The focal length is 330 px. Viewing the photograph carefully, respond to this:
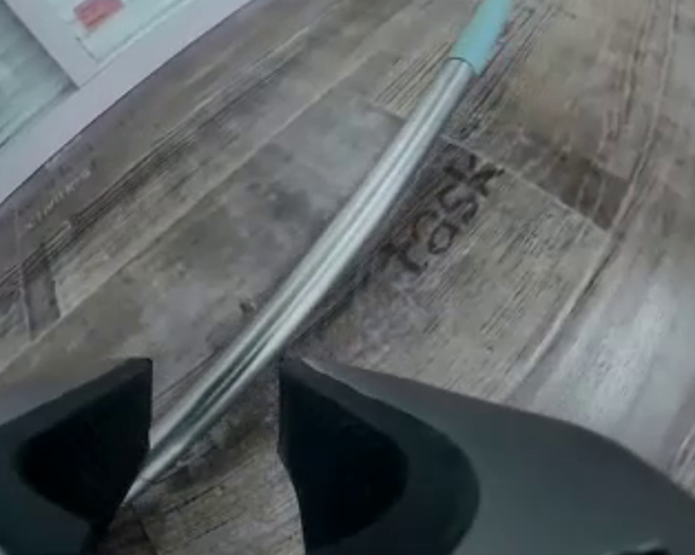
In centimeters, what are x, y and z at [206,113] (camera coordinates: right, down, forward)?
(-10.9, -13.3, 23.3)

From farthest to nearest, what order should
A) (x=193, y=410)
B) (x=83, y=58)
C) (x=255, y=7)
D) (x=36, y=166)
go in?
(x=255, y=7) → (x=36, y=166) → (x=83, y=58) → (x=193, y=410)

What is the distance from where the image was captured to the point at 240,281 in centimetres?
17.4

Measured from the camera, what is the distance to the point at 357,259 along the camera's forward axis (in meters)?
0.172

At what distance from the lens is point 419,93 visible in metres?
0.207

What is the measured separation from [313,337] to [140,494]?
11.5 centimetres

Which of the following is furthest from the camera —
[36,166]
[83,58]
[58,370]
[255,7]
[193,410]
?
[255,7]

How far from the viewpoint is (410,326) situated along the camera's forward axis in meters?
0.158

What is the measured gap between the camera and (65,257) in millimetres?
196

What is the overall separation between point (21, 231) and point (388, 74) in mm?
357

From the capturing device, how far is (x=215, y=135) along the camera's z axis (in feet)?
0.725

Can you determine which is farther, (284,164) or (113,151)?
(113,151)

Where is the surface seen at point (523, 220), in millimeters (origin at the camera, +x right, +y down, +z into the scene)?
(87, -24, 168)

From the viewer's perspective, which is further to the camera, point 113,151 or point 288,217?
point 113,151

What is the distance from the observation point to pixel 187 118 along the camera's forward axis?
0.235 metres

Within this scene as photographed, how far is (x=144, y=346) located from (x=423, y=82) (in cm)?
24.1

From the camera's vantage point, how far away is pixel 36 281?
18.9 cm

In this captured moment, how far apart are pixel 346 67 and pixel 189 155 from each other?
0.140m

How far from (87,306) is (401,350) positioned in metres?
0.190

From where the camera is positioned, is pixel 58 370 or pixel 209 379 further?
pixel 58 370

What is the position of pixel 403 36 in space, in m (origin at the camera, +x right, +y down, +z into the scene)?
(0.058, -0.183, 0.232)

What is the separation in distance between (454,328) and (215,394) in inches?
4.18

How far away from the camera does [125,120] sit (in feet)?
0.827
